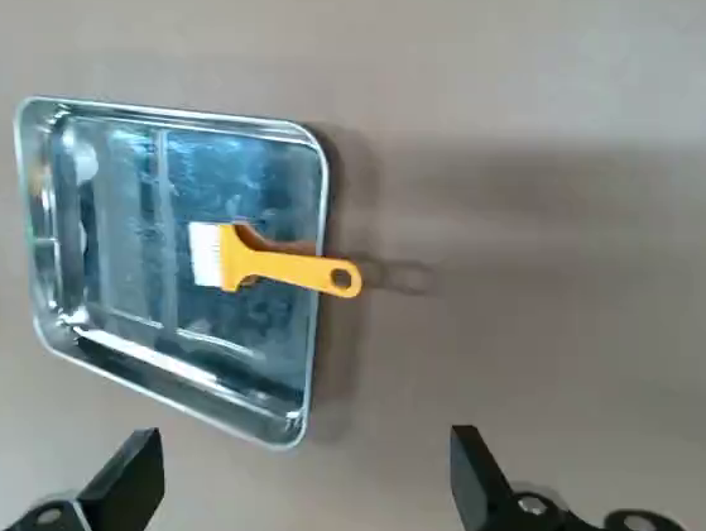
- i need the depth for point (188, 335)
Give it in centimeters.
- 36.2 centimeters from the camera.
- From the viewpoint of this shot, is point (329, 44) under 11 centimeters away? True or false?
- False
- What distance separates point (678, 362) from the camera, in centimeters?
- About 23.0 centimeters.
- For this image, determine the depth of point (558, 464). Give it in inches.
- I'd say 10.4 inches.
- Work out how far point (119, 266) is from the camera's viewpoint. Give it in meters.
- Its depth is about 0.377 meters.
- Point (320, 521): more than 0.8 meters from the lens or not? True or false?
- False
